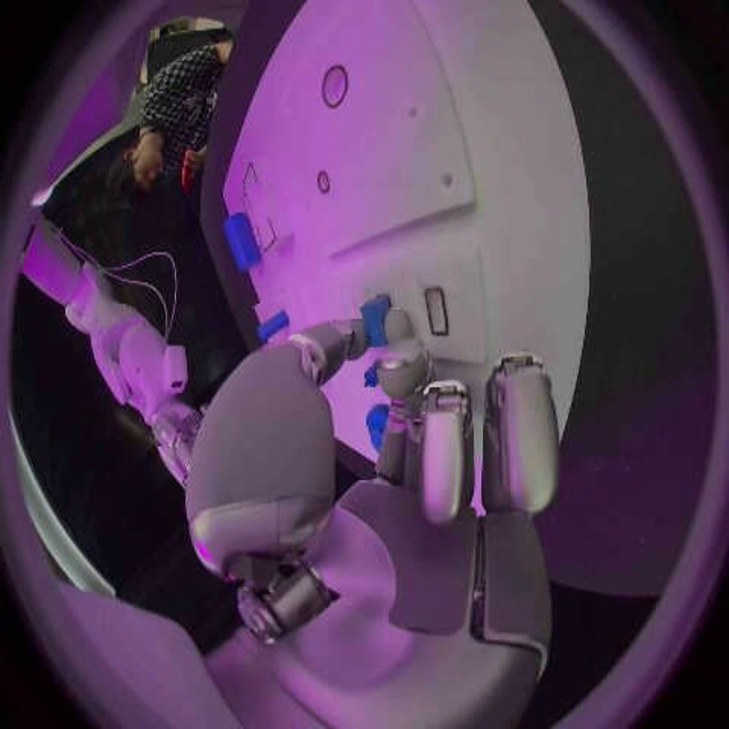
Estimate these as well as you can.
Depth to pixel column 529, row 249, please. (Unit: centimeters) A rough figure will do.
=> 7
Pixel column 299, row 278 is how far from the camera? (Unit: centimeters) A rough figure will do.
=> 19
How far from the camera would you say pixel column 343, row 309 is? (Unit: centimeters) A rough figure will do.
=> 17
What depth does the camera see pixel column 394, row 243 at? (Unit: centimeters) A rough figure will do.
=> 11
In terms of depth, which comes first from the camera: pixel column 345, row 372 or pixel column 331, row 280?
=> pixel column 331, row 280
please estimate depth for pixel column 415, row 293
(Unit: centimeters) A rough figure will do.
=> 11
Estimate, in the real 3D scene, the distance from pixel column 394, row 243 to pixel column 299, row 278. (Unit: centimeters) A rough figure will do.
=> 12
